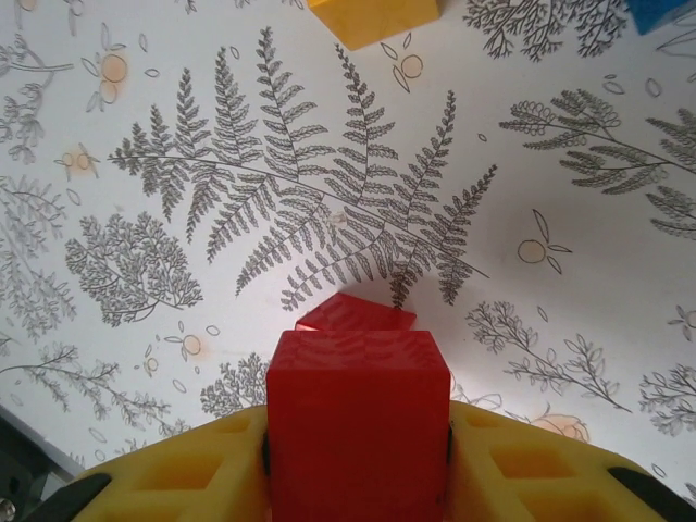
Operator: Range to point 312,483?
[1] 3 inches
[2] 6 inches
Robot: [1]
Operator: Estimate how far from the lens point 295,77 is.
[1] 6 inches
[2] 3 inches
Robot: [1]
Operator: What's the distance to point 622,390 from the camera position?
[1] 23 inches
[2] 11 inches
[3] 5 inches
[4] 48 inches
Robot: [3]
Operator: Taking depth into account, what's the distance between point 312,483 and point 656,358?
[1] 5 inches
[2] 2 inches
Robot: [1]
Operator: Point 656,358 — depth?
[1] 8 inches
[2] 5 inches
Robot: [2]
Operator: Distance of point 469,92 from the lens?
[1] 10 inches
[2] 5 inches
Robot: [2]
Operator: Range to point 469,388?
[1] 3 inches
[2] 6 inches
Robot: [2]
